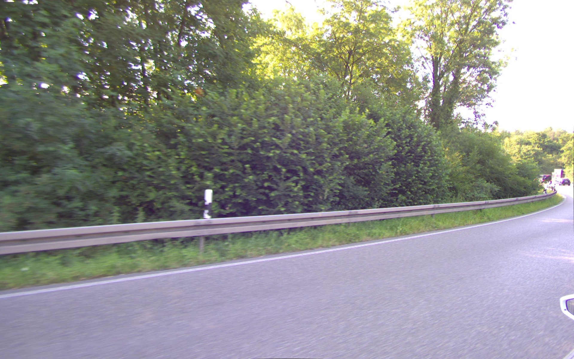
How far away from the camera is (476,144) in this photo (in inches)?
744

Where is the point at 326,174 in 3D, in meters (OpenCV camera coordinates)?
(1.11, -0.21, 8.69)

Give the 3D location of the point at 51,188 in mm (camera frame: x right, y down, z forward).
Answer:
(-4768, 122, 5908)

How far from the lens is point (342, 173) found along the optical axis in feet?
33.3

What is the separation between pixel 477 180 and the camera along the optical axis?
56.5ft

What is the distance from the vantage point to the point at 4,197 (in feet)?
15.9

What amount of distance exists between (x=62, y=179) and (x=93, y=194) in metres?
1.09

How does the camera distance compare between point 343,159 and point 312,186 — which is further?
point 343,159

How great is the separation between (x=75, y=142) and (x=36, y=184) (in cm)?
203

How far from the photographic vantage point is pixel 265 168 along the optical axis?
800cm

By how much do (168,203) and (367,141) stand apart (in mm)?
7192

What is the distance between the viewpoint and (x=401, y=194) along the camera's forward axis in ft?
37.7

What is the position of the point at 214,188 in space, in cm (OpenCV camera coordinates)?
(-186, 15, 737)

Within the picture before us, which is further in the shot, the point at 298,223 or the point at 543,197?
the point at 543,197

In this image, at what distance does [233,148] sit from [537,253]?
7587 millimetres

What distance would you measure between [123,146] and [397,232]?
7546 mm

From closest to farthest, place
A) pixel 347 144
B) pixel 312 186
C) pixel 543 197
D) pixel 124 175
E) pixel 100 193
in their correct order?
pixel 100 193
pixel 124 175
pixel 312 186
pixel 347 144
pixel 543 197

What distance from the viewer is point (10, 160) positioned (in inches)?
243

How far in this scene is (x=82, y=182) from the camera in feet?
19.3

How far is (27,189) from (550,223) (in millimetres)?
15096

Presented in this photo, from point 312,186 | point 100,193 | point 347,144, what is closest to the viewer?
point 100,193

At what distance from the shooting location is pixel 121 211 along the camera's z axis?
278 inches

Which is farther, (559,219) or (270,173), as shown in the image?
(559,219)
